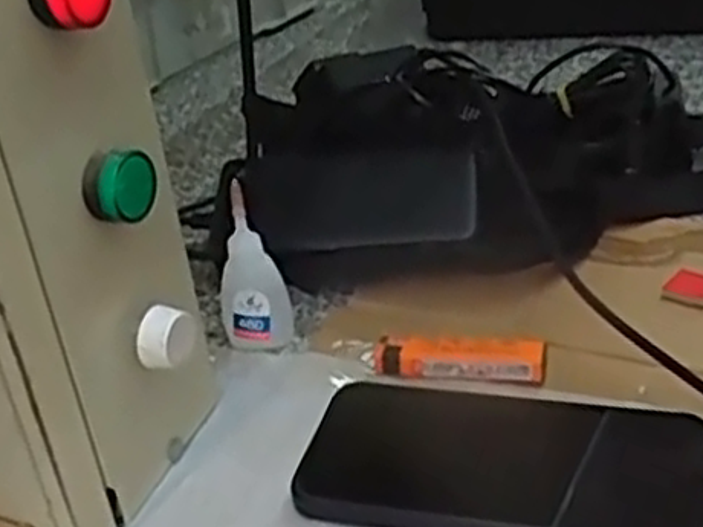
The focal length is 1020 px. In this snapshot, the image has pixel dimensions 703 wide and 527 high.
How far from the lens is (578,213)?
1.893ft

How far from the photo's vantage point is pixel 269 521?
0.41m

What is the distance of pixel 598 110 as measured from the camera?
24.03 inches

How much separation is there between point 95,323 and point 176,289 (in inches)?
1.72

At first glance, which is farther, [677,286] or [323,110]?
[323,110]

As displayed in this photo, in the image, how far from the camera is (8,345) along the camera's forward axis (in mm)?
363

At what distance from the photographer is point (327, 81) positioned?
0.65 m

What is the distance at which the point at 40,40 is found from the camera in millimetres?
354

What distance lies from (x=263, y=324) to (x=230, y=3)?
1.607 feet

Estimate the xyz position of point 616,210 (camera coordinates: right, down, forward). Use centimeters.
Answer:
(15.5, -3.1, 59.0)

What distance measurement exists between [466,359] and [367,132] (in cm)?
17.9

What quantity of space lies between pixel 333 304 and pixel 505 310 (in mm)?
99

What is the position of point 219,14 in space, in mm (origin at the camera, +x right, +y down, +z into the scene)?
(-120, -226, 925)

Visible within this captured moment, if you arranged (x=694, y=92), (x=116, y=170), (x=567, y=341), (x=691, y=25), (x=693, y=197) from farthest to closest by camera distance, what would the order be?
(x=691, y=25) > (x=694, y=92) > (x=693, y=197) > (x=567, y=341) > (x=116, y=170)

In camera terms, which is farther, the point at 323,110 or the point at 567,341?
the point at 323,110

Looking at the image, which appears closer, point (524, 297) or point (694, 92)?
point (524, 297)

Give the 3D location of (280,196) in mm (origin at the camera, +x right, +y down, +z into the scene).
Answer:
(-42, -40, 612)

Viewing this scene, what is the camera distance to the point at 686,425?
428 mm

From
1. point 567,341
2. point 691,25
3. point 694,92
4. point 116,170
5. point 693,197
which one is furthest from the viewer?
point 691,25

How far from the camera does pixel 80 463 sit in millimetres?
404

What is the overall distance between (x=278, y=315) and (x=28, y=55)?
0.710 ft

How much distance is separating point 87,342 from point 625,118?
1.191 ft

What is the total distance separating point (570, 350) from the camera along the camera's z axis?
0.50 metres
